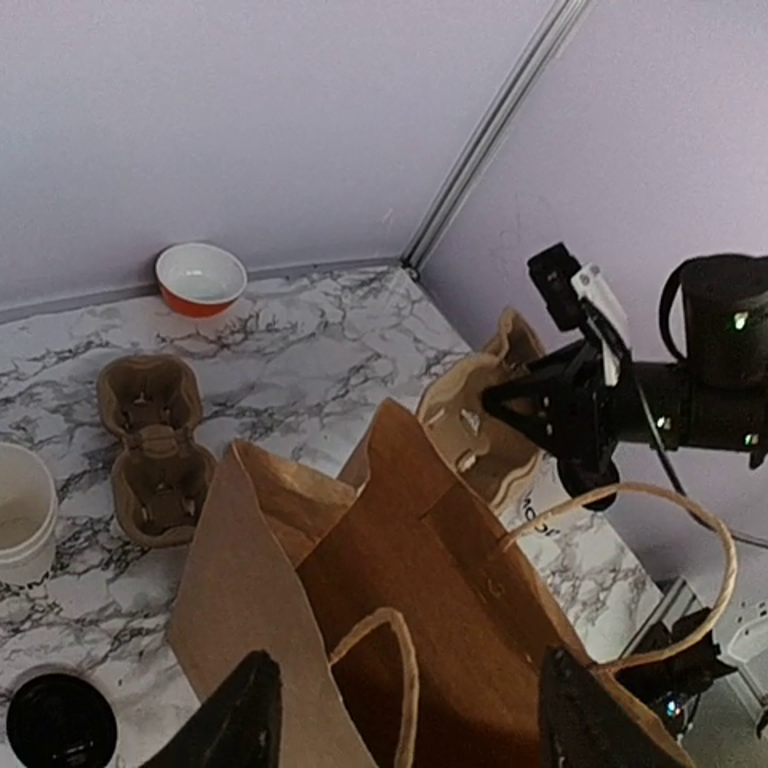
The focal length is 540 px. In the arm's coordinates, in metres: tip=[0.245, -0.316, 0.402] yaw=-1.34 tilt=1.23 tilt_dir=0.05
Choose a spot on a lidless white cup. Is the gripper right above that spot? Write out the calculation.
Lidless white cup: pixel (0, 508)
Where the gripper would land: (196, 759)
Offset right in the image ≈ -0.205 m
Offset up in the image ≈ 0.153 m
Image right, in the arm's axes = (cos(yaw), sin(yaw)) = (cos(-1.34), sin(-1.34)) = (0.229, -0.973)
Image up, in the arm's axes = (-sin(yaw), cos(yaw)) = (0.973, 0.229)
Move = offset right * image right + offset up * image up = -0.205 * (0.229, -0.973) + 0.153 * (0.973, 0.229) = (0.102, 0.235) m
Goal = tip + move = (0.245, -0.316) + (0.102, 0.235) = (0.347, -0.081) m
Distance to move = sqrt(0.102^2 + 0.235^2) = 0.256 m
Lined up (within 0.02 m)? 0.256 >= 0.02, so no
